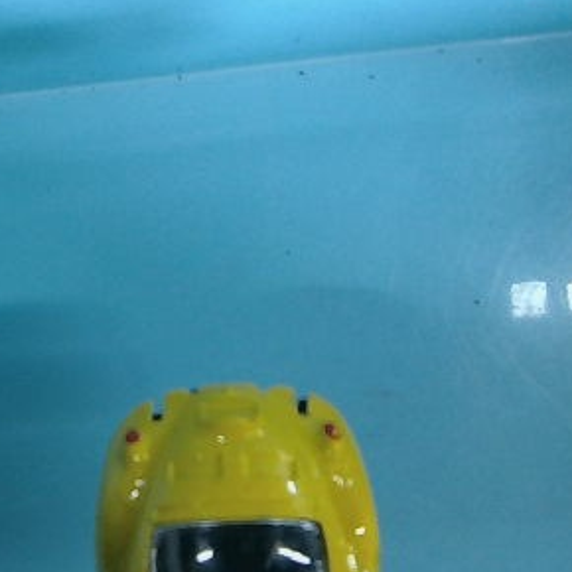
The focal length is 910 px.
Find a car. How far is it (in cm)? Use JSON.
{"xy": [239, 543], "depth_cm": 12.9}
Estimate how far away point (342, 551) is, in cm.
13.3
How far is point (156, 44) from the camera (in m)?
0.192
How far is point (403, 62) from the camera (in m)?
0.232
